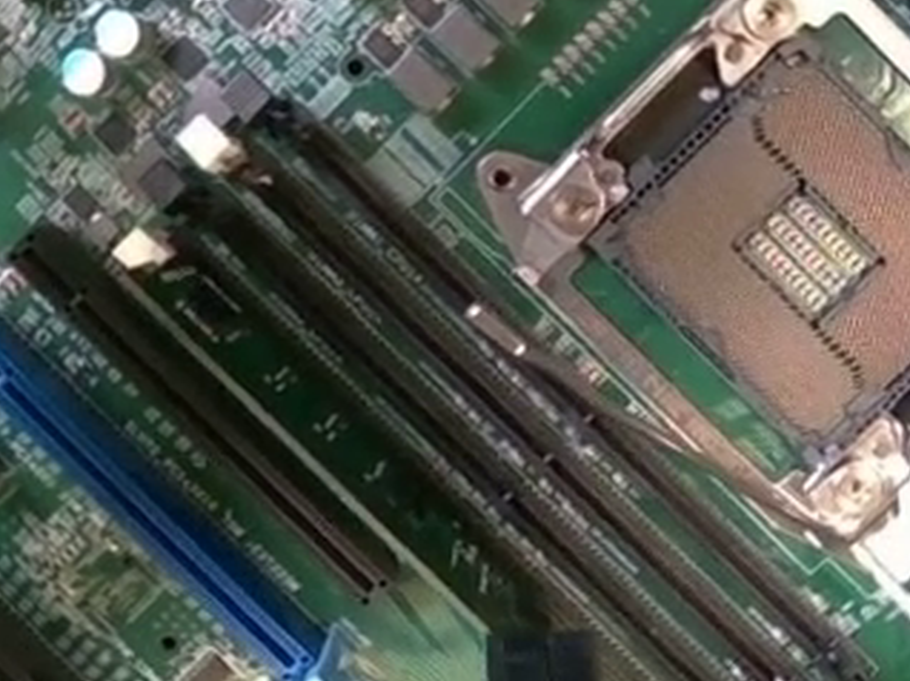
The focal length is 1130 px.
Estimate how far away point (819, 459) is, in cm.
19.7
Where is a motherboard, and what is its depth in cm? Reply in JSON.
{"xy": [373, 238], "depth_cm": 20.3}
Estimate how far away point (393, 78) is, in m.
0.194
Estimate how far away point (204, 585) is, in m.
0.201
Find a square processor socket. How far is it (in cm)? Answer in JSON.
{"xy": [791, 236], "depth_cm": 19.8}
